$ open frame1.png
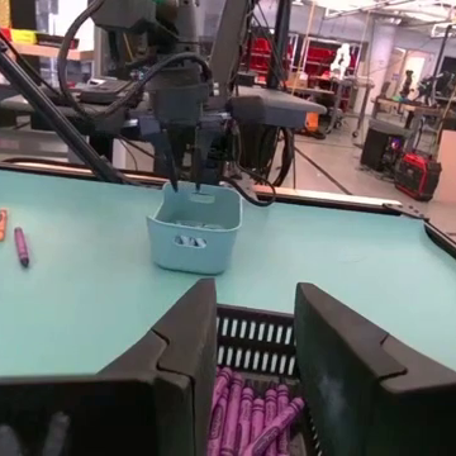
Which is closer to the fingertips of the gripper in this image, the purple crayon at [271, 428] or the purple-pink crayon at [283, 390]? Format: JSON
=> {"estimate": "purple crayon"}
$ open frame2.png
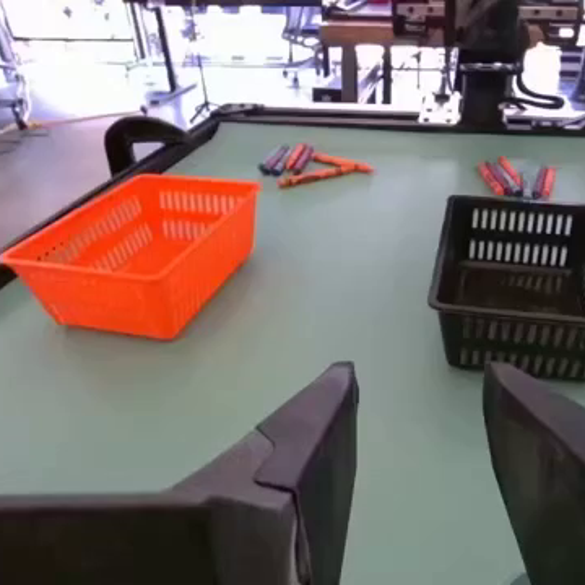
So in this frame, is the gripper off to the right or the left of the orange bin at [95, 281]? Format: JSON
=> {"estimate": "right"}
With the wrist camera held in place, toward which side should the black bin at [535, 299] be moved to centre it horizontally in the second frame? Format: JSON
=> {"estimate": "left"}
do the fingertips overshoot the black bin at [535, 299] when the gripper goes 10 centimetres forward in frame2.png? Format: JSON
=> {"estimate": false}
